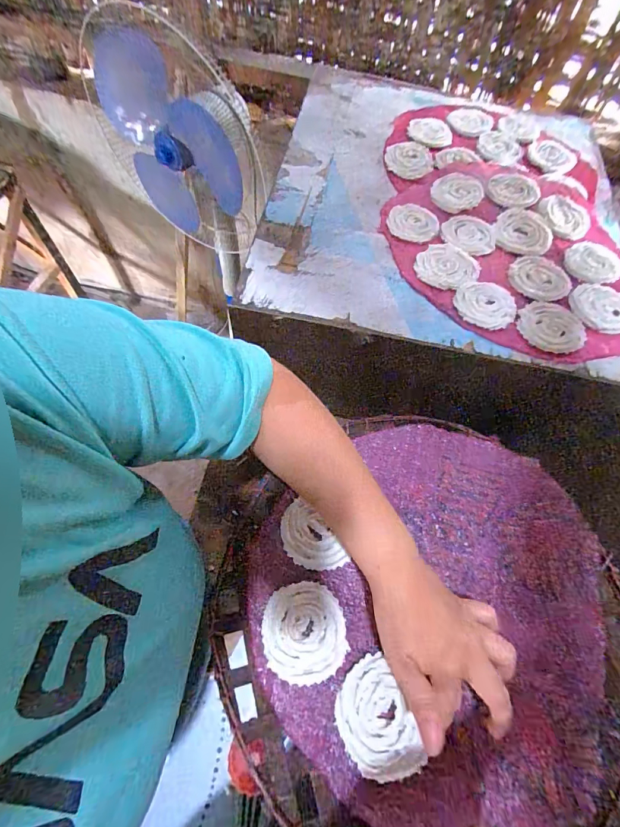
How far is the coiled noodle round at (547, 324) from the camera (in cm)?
47.4
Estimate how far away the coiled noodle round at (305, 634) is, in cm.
33.9
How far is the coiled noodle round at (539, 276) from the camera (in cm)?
51.1
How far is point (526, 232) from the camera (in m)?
0.54
